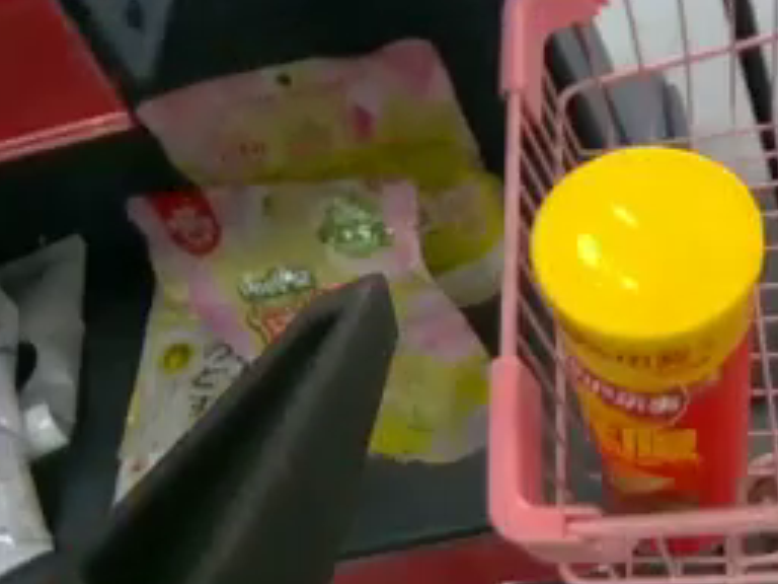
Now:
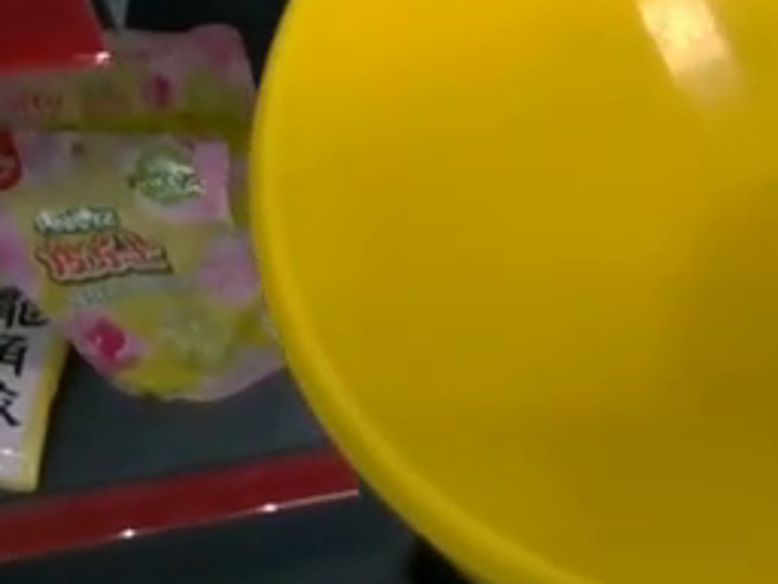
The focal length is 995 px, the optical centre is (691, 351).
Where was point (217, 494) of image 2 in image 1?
[456, 567]
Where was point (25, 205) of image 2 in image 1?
[229, 269]
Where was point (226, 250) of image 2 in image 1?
[428, 306]
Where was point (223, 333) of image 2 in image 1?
[442, 392]
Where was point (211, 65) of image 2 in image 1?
[409, 87]
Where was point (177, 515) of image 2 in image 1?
out of view
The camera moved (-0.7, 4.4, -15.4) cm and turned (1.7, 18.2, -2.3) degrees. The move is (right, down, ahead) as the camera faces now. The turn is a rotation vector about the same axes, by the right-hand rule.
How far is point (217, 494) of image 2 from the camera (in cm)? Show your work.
Same point in image 1: (456, 567)
Lens distortion: small
With the camera's turn undone = (456, 567) rotated by (-1.7, -18.2, 2.3) degrees = (67, 614)
Parallax in x = 67 − 217 = -150 px
Pixels from centre = 67 − 691 = -624 px
Depth = (focal length × move right − pixels from centre × move ahead) ÷ parallax = (995 × (-0.7) − (-624) × (-15.4)) ÷ (-150) = (-696.5 − 9609.6) ÷ (-150) = -10306.1 ÷ (-150) = 68.7 cm
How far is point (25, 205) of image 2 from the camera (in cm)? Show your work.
Same point in image 1: (229, 269)
Lens distortion: small
With the camera's turn undone = (229, 269) rotated by (-1.7, -18.2, 2.3) degrees = (-234, 253)
Parallax in x = -234 − 25 = -259 px
Pixels from centre = -234 − 691 = -925 px
Depth = (focal length × move right − pixels from centre × move ahead) ÷ parallax = (995 × (-0.7) − (-925) × (-15.4)) ÷ (-259) = (-696.5 − 14245) ÷ (-259) = -14941.5 ÷ (-259) = 57.7 cm
